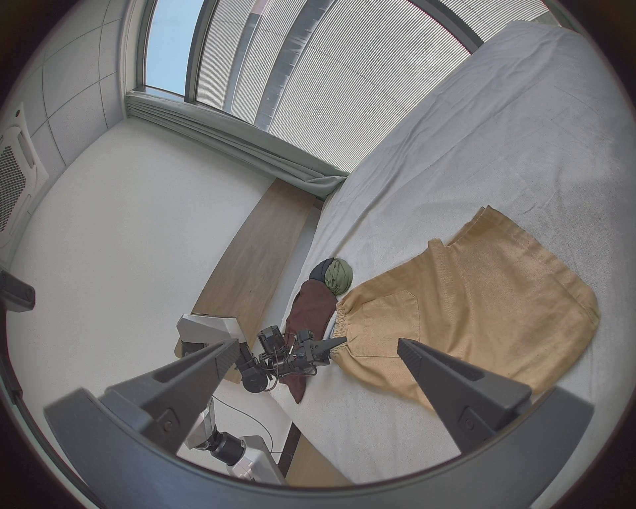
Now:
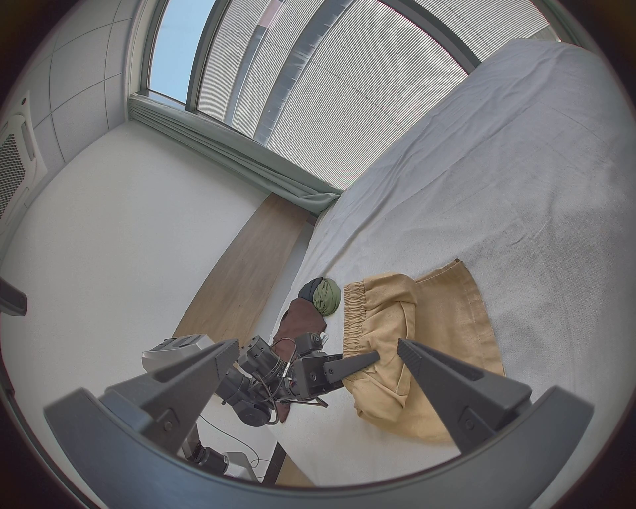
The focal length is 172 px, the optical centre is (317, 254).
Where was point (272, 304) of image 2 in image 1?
[282, 289]
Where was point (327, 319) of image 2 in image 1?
[339, 298]
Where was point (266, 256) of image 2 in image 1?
[274, 241]
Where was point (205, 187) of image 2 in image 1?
[210, 176]
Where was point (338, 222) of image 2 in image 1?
[346, 204]
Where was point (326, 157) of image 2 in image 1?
[330, 139]
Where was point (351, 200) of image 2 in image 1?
[358, 181]
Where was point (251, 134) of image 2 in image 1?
[252, 122]
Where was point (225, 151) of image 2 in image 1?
[227, 140]
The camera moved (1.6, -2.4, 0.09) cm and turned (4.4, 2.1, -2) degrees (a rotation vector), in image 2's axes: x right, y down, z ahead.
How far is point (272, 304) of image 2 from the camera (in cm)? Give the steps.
Same point in image 1: (282, 289)
Lens distortion: small
With the camera's turn undone = (282, 289) rotated by (-4.4, -2.1, 2) degrees = (273, 302)
Shift in y = 302 - 304 = -2 px, too small to triangulate
Depth ≈ 104.6 cm
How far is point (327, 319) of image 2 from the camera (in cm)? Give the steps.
Same point in image 1: (339, 298)
Lens distortion: small
With the camera's turn undone = (339, 298) rotated by (-4.4, -2.1, 2) degrees = (331, 313)
Shift in y = 313 - 319 = -6 px, too small to triangulate
Depth ≈ 53.7 cm
